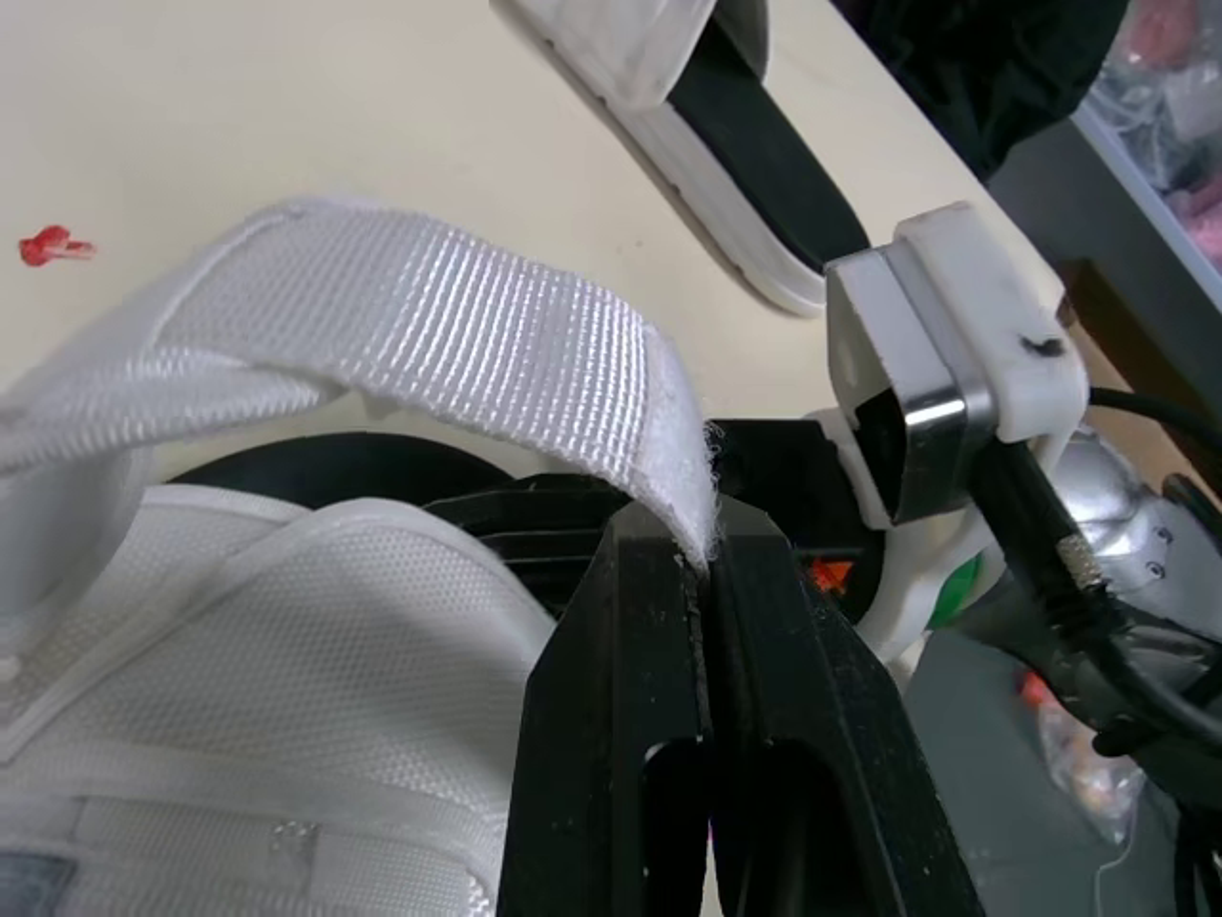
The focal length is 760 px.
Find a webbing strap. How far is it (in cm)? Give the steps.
Pixel: (438, 323)
Endpoints: (88, 328), (694, 406)
Span in the image = √((694 − 88)² + (406 − 328)²) = 611 px
Real span ≈ 6.0 cm
Distance = focal length × real span ÷ span in the image = 760 × 6.0 ÷ 611 = 7.5 cm
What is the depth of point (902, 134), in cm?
53.0
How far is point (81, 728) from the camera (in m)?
0.107
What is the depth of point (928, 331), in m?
0.123
